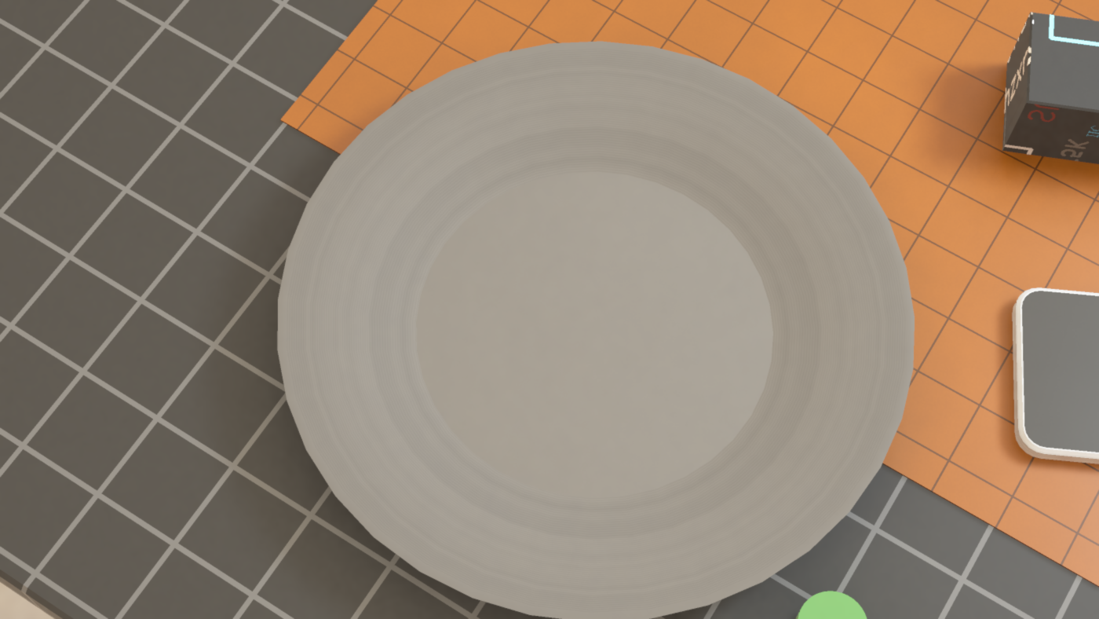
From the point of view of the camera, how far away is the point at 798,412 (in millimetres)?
628

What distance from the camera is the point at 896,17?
0.715 m

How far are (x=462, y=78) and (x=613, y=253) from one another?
0.309 feet

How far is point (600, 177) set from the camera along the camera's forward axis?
0.676 meters

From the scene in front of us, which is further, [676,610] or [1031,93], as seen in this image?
[1031,93]

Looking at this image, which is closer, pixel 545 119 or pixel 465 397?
pixel 465 397

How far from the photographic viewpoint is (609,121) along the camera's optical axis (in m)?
0.679

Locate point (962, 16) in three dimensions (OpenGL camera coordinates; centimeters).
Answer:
(17.6, 12.5, -71.6)

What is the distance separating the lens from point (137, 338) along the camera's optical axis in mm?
650

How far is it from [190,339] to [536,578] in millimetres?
169

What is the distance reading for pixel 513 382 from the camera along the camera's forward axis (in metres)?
0.638

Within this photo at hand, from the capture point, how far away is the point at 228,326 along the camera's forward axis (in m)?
0.653

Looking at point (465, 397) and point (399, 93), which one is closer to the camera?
point (465, 397)

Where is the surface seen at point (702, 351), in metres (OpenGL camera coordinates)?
(0.059, -0.016, -0.644)

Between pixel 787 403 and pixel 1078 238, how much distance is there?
14.3 centimetres

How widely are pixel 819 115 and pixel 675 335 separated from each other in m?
0.120

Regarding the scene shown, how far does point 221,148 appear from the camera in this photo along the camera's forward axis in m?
0.686

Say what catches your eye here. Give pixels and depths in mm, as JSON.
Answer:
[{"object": "plate", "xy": [596, 331], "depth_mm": 648}]
